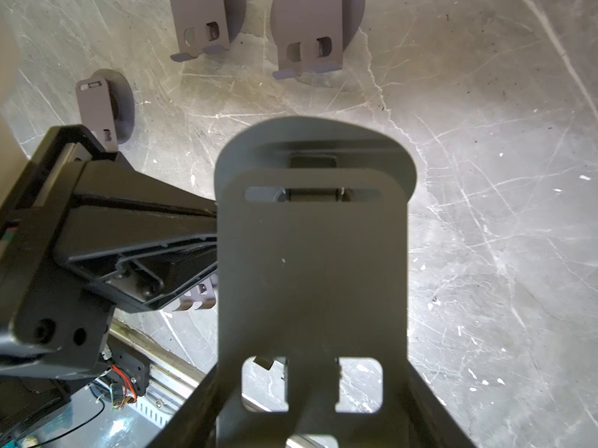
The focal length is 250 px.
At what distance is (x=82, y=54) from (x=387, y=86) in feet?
1.249

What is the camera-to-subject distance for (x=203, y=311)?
13.60 inches

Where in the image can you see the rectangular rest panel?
(309,272)

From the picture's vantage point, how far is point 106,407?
46.4 centimetres

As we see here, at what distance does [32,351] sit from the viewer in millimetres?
96

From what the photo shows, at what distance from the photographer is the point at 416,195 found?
0.740 ft

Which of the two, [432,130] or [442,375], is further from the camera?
[442,375]

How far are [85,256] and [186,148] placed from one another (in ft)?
0.756

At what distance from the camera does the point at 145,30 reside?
0.292m

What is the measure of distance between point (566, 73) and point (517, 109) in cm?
3.4

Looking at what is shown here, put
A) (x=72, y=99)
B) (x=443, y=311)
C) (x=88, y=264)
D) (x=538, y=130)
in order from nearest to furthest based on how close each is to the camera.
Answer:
(x=88, y=264), (x=538, y=130), (x=443, y=311), (x=72, y=99)

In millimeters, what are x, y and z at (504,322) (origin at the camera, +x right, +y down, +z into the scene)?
(184, 83, 220)

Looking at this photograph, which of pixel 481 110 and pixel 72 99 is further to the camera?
pixel 72 99

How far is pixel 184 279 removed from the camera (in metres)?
0.134

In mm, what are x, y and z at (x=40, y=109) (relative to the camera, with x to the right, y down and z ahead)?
(-374, -154, 381)

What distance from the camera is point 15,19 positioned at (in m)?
0.363

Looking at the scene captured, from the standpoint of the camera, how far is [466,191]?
211 mm

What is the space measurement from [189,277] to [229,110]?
7.84 inches
